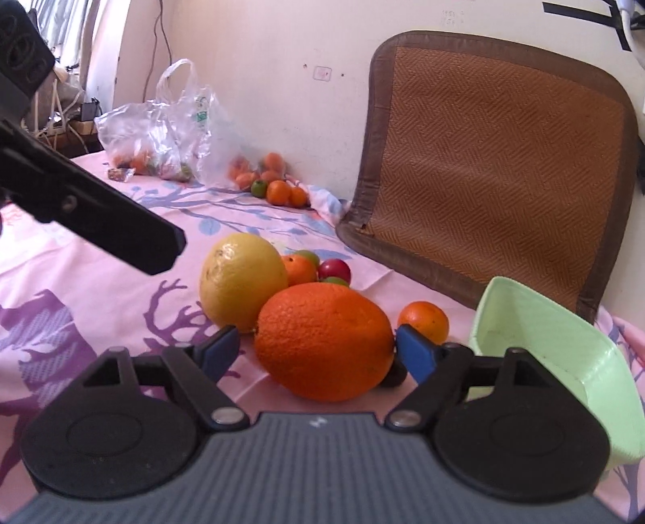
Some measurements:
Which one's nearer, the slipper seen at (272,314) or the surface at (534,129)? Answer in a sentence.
No slipper in view, so I can't say.

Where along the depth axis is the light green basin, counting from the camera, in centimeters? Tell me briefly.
Somewhere near 20.8 cm.

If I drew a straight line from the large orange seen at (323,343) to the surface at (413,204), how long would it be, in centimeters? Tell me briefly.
Approximately 31.2 cm.

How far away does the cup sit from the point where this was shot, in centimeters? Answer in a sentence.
I can't spot any cup.

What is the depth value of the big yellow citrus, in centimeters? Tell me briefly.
Estimated at 16.5 cm.

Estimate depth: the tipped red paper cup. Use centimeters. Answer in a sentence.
I don't see the tipped red paper cup anywhere in the frame.

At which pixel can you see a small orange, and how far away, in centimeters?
(423,321), 20.5 cm

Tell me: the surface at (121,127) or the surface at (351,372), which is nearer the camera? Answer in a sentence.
The surface at (351,372) is nearer the lens.

